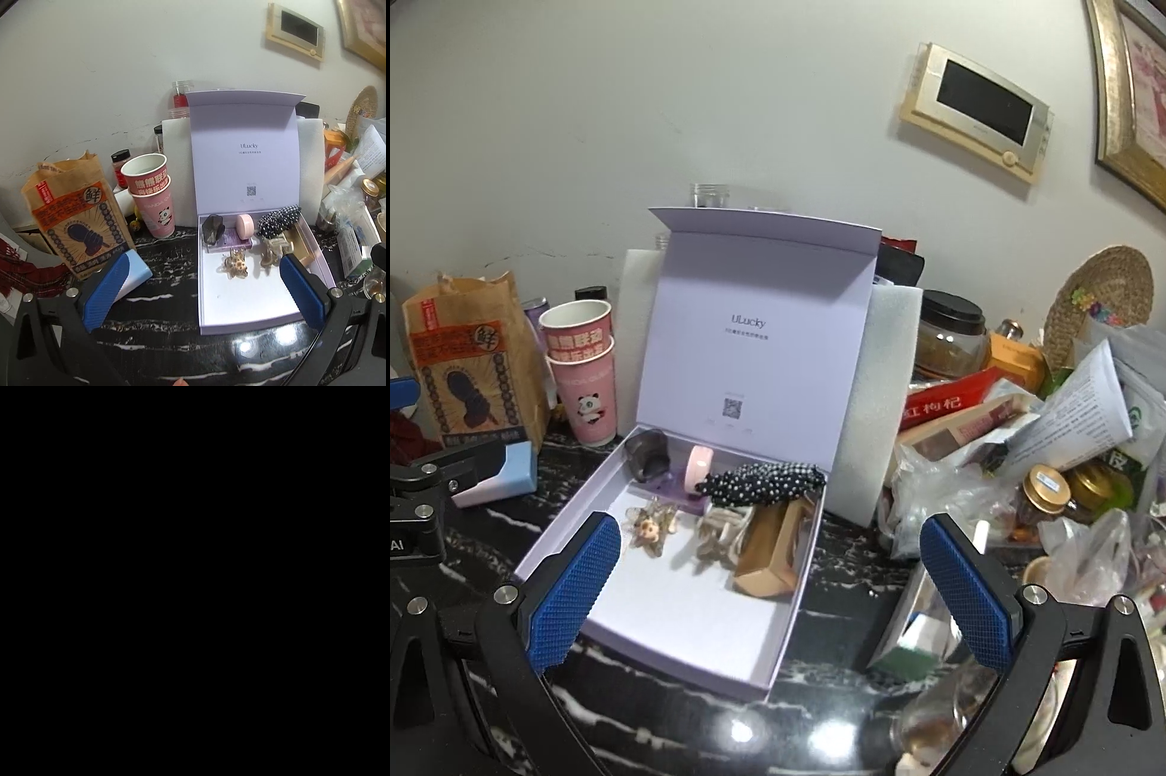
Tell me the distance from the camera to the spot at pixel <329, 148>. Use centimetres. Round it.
46
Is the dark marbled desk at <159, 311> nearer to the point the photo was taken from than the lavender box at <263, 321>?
no
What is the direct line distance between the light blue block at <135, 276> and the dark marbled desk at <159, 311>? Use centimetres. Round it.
8
